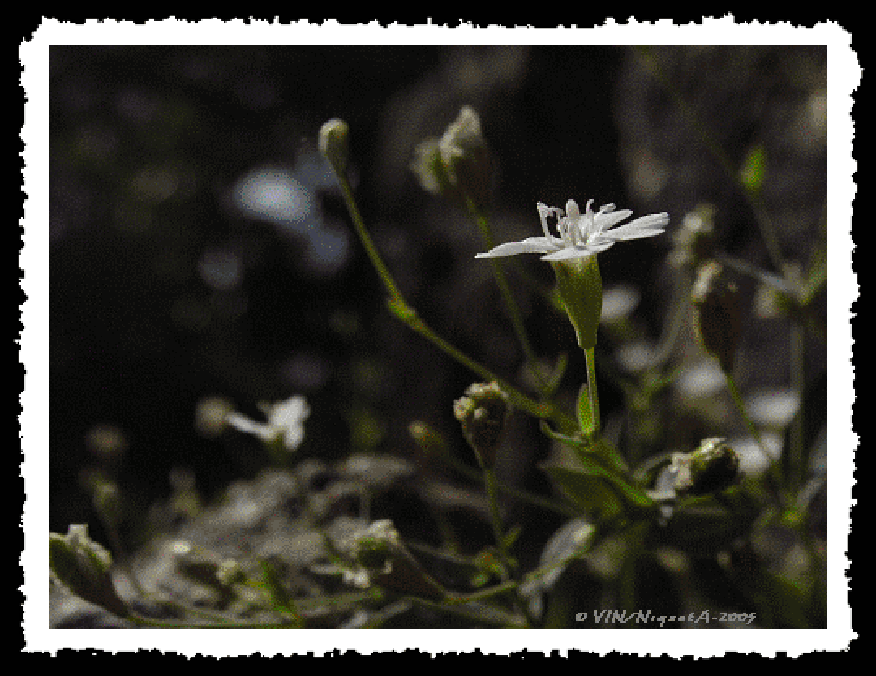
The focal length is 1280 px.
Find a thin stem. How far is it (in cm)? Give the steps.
Location: (422, 325)
Opposite edges: (334, 172), (558, 422)
Span in the image = √((558 - 334)² + (422 - 172)²) = 336 px
Real span ≈ 2.3 cm
Distance = focal length × real span / span in the image = 1280 × 2.3 / 336 = 8.8 cm
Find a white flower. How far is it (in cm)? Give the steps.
Location: (581, 232)
Opposite edges: (476, 256), (667, 218)
Span in the image = √((667 - 476)² + (256 - 218)²) = 195 px
Real span ≈ 1.2 cm
Distance = focal length × real span / span in the image = 1280 × 1.2 / 195 = 7.9 cm
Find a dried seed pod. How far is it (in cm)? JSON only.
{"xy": [717, 313], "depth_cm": 8.7}
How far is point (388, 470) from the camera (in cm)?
11.4
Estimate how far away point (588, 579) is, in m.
0.10
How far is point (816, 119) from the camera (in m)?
0.12
